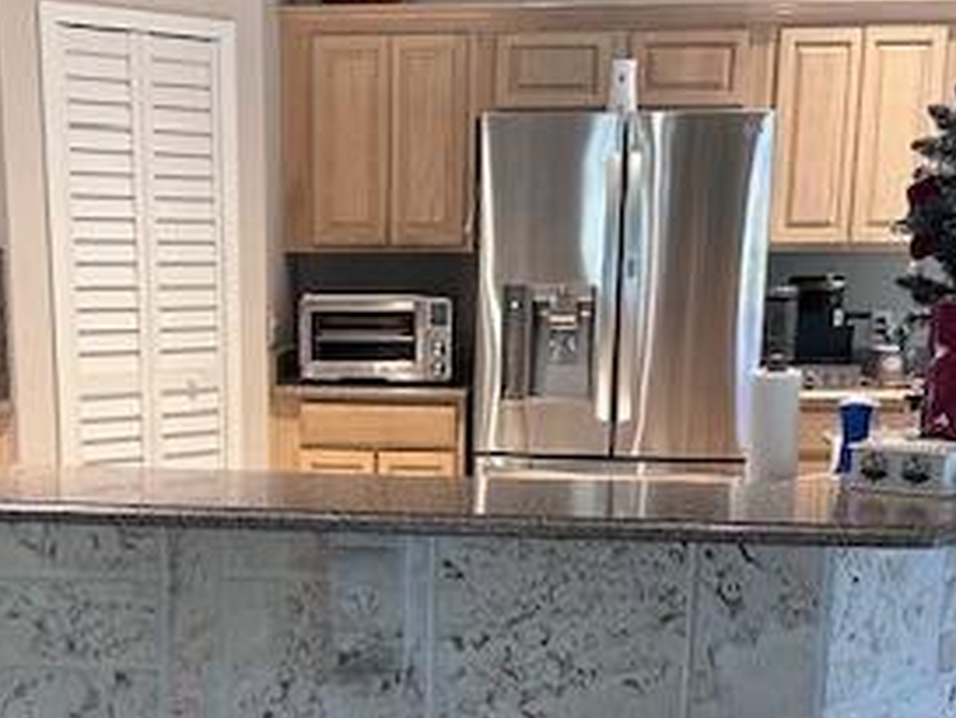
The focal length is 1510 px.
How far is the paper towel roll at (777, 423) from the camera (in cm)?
255.5
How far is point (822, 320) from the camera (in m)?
5.51
